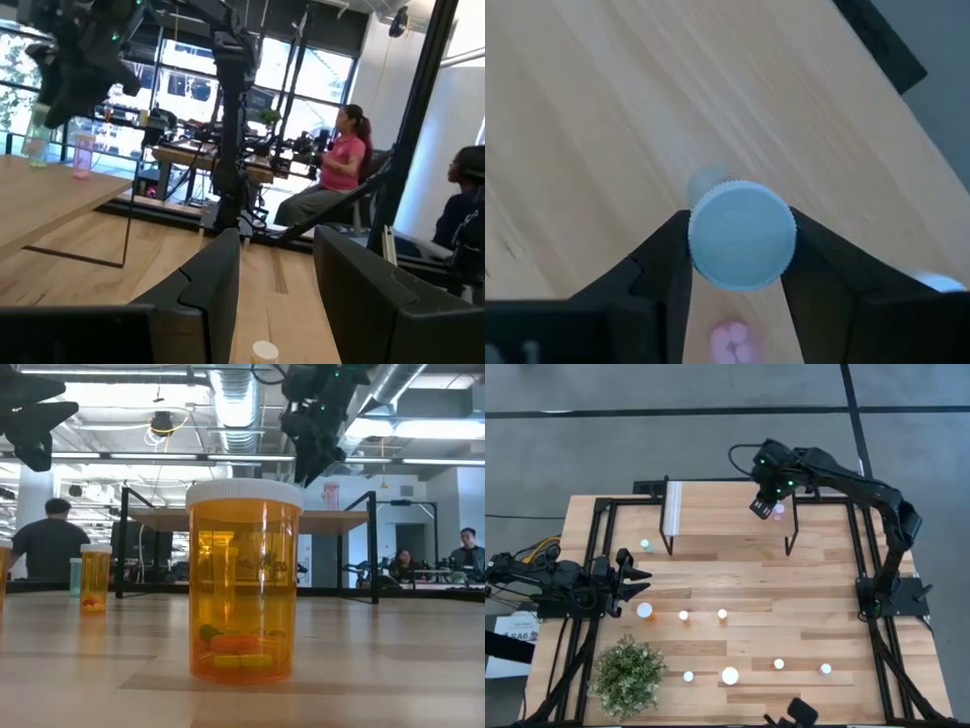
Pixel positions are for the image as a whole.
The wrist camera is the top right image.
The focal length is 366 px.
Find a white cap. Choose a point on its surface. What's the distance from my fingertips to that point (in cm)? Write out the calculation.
Where the fingertips would meet: at (734, 225), depth ≈ 10.9 cm
White cap: at (743, 236), depth ≈ 8.6 cm
Ahead = object depth - fingertip depth = 8.6 - 10.9 = -2.3 cm
Right of the fingertips ≈ 0.0 cm
Down from the fingertips ≈ -0.2 cm
Total distance = sqrt(ahead^2 + right^2 + down^2) = sqrt((-2.3)^2 + 0.0^2 + (-0.2)^2) = 2.3 cm
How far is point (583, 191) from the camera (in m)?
0.18
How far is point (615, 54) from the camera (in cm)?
18.4
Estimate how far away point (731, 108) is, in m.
0.18
